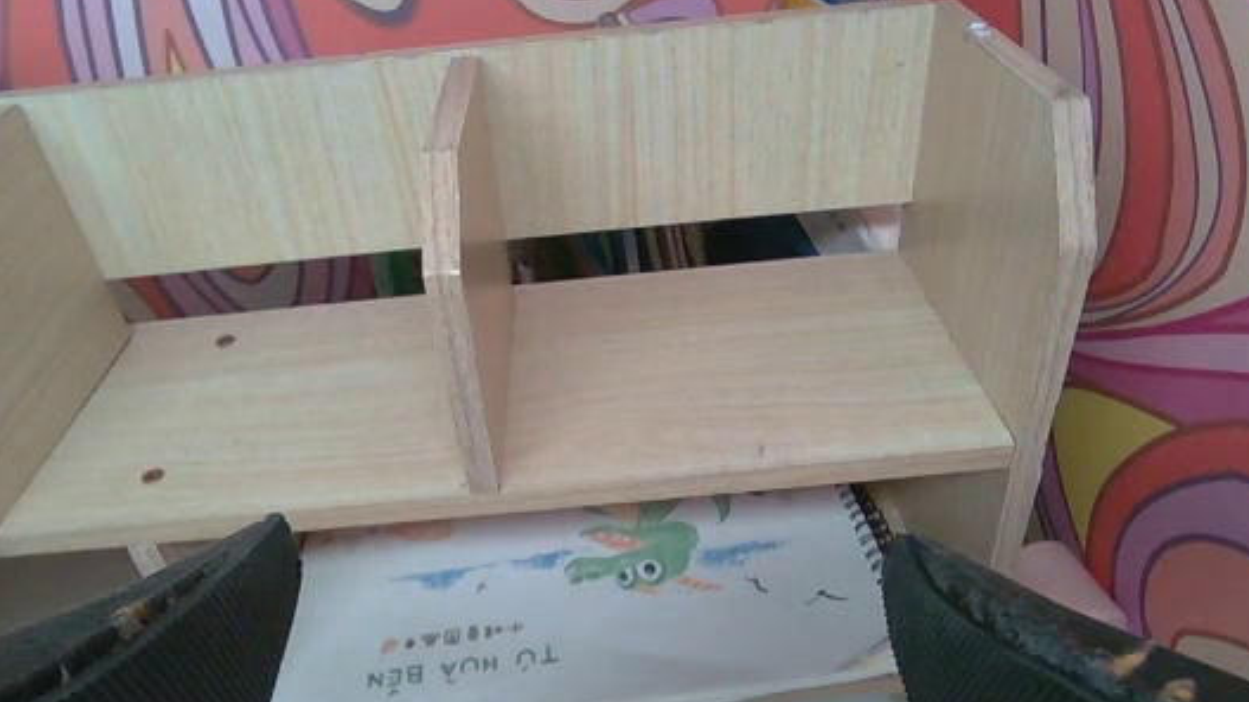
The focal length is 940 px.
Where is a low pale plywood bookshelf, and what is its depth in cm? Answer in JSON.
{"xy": [50, 425], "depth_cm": 37.5}
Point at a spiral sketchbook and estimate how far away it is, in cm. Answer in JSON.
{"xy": [446, 639], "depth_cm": 42.4}
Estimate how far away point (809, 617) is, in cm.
41.4
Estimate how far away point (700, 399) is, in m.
0.360
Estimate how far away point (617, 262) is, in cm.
61.6
